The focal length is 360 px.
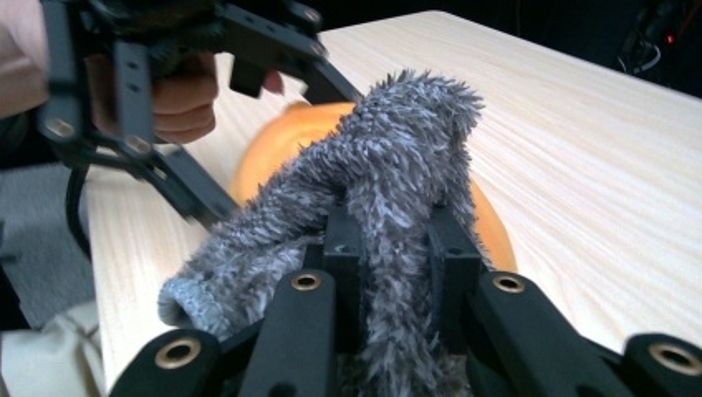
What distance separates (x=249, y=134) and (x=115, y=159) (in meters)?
0.240

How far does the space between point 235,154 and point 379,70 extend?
235mm

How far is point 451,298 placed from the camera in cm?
7.3

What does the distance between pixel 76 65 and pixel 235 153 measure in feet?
0.672

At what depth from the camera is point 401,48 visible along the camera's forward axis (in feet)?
1.729

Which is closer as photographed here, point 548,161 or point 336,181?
point 336,181

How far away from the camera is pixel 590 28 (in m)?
1.378

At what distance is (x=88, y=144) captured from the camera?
0.402 feet

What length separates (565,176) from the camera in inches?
12.01

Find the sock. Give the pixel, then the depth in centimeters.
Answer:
[398,184], 8.5 centimeters

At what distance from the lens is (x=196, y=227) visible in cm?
26.5

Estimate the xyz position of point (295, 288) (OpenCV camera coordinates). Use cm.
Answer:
(-1.0, 1.7, 6.7)

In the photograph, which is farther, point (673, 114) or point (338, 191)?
point (673, 114)

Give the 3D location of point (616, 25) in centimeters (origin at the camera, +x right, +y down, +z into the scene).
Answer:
(100.5, -65.3, 134.9)

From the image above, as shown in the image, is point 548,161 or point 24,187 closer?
point 548,161

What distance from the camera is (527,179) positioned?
0.990 ft

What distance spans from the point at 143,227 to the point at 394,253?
0.813 feet

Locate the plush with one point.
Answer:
(274, 139)

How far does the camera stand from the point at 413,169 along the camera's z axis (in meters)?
0.086
